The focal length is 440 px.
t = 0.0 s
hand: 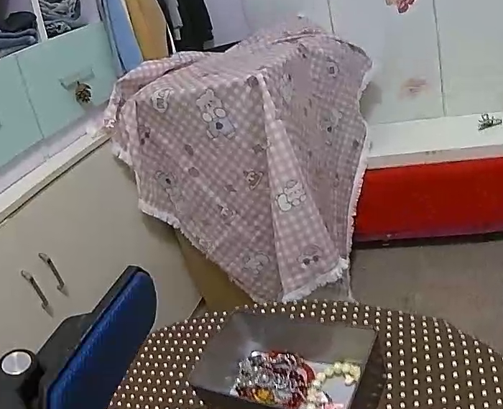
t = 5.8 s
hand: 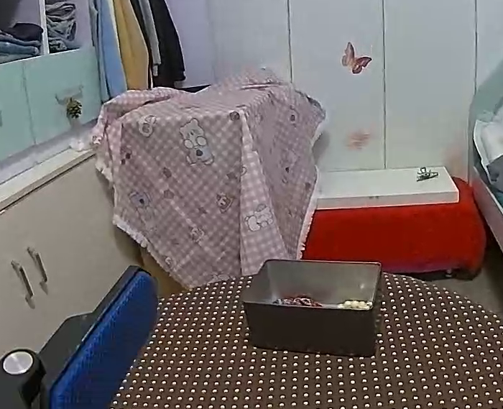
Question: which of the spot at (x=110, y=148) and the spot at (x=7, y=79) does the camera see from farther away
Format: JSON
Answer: {"result": "spot at (x=110, y=148)"}

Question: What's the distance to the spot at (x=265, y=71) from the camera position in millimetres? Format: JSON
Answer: {"result_mm": 1829}

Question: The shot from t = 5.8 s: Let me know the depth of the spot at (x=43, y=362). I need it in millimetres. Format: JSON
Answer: {"result_mm": 82}

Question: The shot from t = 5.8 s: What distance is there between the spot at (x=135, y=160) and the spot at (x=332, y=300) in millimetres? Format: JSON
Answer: {"result_mm": 929}

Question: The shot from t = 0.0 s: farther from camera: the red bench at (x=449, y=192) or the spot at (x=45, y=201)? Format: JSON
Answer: {"result": "red bench at (x=449, y=192)"}

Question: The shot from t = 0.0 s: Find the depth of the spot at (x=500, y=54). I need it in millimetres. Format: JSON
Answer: {"result_mm": 1387}

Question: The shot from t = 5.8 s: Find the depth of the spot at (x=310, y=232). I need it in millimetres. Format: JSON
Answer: {"result_mm": 1694}

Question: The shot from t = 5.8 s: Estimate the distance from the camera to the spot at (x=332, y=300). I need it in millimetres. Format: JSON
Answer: {"result_mm": 547}

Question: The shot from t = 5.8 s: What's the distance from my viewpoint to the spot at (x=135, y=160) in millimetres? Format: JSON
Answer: {"result_mm": 1319}

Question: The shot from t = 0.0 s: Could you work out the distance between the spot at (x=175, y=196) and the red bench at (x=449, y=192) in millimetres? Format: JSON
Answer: {"result_mm": 888}

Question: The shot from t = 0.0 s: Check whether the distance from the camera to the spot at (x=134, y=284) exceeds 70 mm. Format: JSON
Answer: {"result": true}

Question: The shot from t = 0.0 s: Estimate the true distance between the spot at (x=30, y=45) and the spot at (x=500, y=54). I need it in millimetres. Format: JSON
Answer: {"result_mm": 1567}

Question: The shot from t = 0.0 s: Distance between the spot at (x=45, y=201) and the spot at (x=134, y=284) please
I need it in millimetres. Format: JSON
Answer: {"result_mm": 983}

